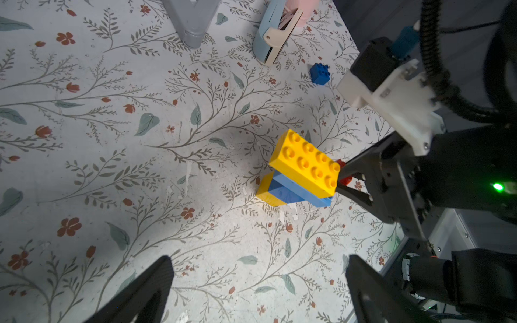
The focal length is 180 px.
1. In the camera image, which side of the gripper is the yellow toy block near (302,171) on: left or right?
right
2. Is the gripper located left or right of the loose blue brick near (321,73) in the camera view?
left
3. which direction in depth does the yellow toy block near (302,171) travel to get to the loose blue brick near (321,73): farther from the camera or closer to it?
farther
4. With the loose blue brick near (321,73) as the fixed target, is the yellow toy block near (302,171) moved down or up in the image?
up
